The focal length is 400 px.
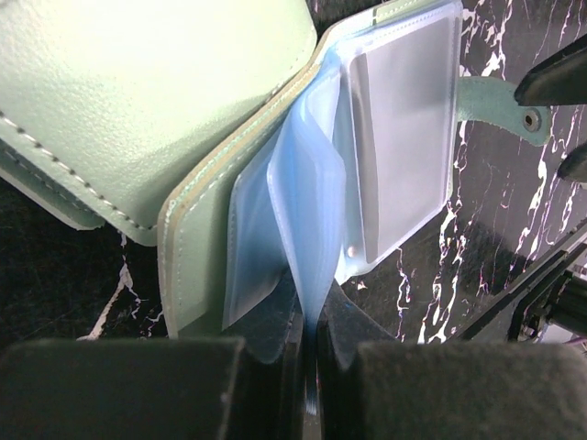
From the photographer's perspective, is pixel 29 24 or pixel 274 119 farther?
pixel 274 119

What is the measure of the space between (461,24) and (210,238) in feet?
0.496

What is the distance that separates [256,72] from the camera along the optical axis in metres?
0.084

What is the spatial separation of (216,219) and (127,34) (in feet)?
0.128

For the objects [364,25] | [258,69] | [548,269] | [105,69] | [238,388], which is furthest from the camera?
[548,269]

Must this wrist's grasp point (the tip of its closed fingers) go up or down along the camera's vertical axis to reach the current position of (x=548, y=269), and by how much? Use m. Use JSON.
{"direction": "down", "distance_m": 0.034}

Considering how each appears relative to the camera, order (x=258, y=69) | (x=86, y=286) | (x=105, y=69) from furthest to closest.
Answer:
1. (x=86, y=286)
2. (x=258, y=69)
3. (x=105, y=69)

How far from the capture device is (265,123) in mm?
89

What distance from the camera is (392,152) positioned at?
0.490 ft

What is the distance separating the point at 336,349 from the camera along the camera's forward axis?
6.9 centimetres

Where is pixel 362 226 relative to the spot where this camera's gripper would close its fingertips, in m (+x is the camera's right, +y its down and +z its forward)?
(0.021, -0.016, 0.004)

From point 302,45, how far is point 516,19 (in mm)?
166

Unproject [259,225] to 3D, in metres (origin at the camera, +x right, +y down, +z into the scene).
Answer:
(-0.008, 0.001, 0.097)

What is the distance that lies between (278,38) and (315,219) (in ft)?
0.138

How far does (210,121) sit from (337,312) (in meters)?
0.051

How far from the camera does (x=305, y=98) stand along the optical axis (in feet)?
0.329

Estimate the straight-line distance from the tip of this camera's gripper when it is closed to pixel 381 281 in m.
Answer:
0.063

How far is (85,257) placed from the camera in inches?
4.04

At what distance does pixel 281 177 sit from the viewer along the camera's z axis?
9.3 centimetres

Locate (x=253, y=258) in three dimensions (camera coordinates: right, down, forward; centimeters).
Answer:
(-1.0, 1.0, 10.1)

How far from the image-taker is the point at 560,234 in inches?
15.92

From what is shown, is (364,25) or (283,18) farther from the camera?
(364,25)

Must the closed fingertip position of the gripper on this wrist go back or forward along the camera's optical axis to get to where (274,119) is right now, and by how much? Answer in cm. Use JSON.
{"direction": "back", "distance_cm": 5.7}

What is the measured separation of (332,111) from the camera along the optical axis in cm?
12.0

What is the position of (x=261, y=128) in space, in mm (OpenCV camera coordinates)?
(-7, -20, 87)

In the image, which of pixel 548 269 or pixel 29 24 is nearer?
pixel 29 24
